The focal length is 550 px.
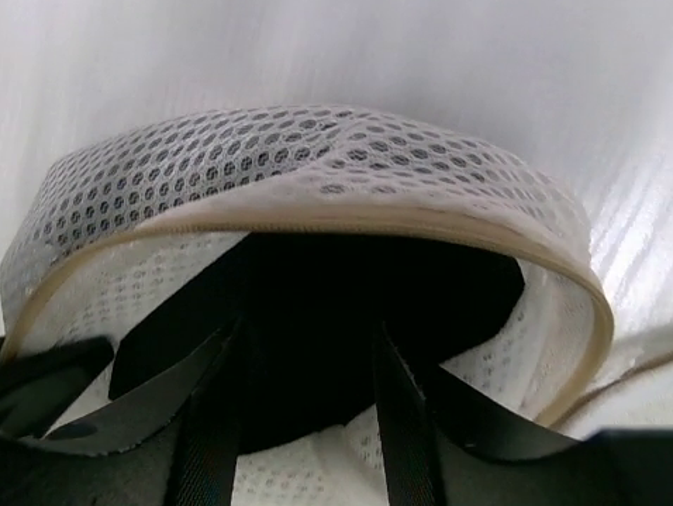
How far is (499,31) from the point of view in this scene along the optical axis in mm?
164

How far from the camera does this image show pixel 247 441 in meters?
0.184

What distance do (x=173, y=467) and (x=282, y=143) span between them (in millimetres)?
78

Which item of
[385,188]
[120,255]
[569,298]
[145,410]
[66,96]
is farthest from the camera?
[66,96]

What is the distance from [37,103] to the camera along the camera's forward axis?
20.1 centimetres

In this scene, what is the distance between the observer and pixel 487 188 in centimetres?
12.8

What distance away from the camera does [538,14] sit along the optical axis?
0.161 metres

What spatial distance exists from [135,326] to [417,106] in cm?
11.1

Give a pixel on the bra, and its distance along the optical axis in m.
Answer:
(330, 298), 0.168 m

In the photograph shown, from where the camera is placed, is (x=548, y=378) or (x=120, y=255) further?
(x=548, y=378)

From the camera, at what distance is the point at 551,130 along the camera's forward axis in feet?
0.546

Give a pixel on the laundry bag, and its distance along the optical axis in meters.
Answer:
(287,161), 0.123 meters

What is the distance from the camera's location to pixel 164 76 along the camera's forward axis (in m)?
0.188

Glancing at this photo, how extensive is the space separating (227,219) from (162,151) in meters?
0.041

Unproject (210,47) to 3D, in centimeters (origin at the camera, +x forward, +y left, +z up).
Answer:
(18.3, 4.2, 6.8)

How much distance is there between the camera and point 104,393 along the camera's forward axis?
0.585ft

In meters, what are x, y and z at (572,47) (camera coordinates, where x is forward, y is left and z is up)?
(0.161, -0.068, 0.059)

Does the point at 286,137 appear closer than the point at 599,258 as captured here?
Yes

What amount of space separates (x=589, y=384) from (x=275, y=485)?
107 mm
